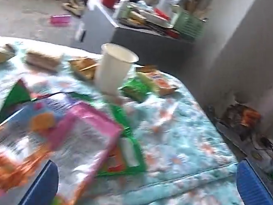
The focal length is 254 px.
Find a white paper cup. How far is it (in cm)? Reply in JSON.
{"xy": [115, 70], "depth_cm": 47.2}
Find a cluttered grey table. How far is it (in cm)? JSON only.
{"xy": [143, 27], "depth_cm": 124.1}
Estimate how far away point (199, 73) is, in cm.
159.6
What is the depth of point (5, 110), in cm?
30.7
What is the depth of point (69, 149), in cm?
32.2
